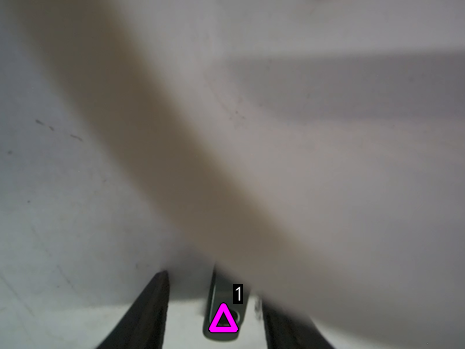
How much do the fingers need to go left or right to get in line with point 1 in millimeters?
right 2 mm
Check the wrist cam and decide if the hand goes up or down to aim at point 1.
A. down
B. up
A
